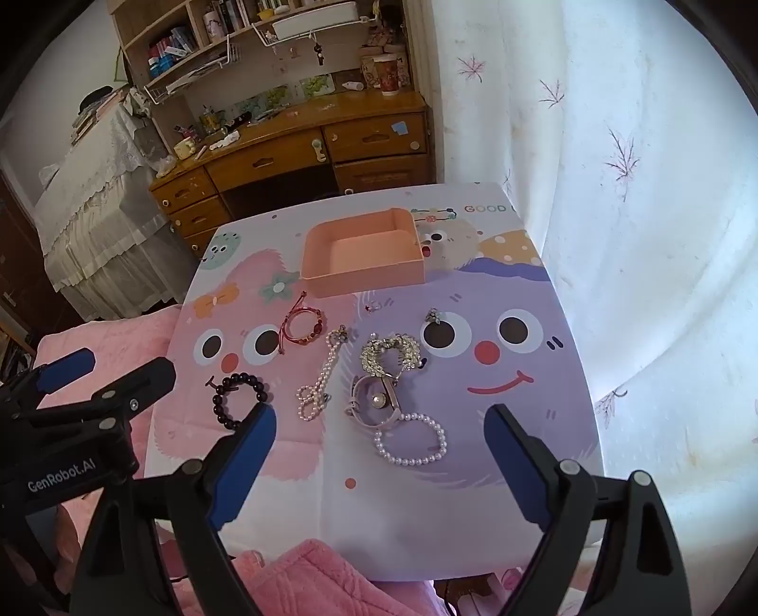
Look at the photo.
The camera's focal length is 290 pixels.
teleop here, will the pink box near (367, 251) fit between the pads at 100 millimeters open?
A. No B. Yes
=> A. No
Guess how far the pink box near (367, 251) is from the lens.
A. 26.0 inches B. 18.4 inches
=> B. 18.4 inches
